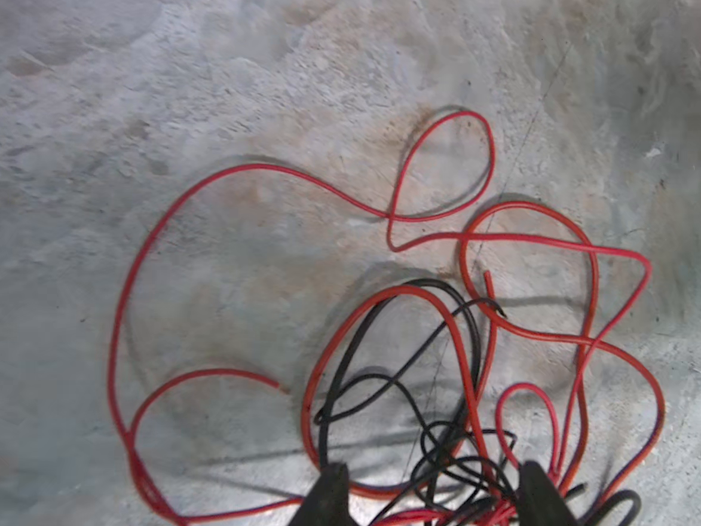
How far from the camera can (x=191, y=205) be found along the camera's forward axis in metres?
0.155

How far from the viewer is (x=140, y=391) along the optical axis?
14.9 centimetres

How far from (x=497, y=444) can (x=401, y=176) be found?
11.5cm

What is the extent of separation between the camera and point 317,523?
3.11 inches

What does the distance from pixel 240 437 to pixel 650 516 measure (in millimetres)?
197

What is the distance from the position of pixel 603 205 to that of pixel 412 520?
0.162 m

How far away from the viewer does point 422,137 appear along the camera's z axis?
0.169 m

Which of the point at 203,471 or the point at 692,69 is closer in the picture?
the point at 203,471

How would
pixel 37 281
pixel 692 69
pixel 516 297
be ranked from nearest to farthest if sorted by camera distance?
pixel 37 281 → pixel 516 297 → pixel 692 69

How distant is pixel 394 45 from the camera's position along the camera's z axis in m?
0.170

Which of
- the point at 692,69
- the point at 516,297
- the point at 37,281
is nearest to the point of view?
the point at 37,281

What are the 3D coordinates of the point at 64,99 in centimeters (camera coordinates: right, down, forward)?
(-9.0, -5.0, 15.1)

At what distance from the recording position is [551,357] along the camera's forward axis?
0.174 meters

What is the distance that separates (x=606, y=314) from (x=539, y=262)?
46 millimetres

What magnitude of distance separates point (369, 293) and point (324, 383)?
0.117ft

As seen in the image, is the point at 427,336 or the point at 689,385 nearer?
the point at 427,336

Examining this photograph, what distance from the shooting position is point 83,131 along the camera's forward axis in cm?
15.1

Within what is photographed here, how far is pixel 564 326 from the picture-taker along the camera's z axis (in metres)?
0.176

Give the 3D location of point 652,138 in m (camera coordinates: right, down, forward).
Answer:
(0.167, -0.065, 0.192)

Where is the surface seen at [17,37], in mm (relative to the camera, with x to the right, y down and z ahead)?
(-103, -68, 150)

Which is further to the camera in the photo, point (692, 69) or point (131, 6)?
point (692, 69)

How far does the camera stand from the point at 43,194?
149 millimetres

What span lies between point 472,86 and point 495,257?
0.244ft
